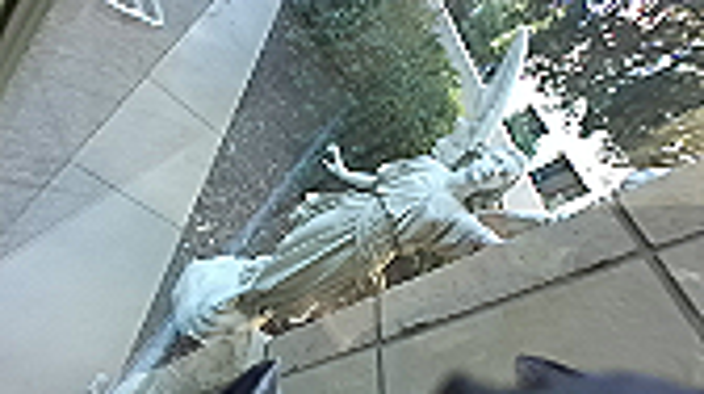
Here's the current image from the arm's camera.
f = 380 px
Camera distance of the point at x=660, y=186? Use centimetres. 44.6
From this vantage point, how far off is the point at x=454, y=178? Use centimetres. 108.6
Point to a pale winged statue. x=328, y=245
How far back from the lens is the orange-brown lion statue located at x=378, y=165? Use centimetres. No orange-brown lion statue visible
